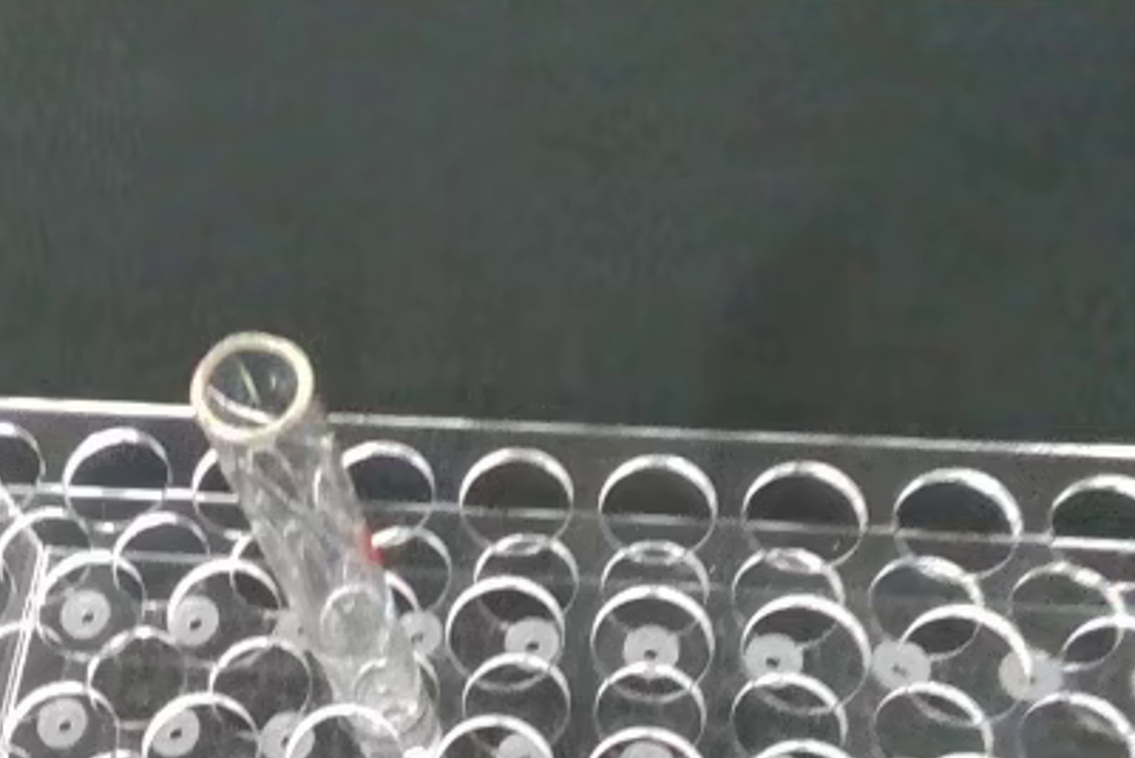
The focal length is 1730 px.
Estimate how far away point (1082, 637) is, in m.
0.34
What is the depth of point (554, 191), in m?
0.42
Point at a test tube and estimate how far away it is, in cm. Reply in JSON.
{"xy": [259, 410], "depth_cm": 22.9}
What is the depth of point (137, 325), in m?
0.41
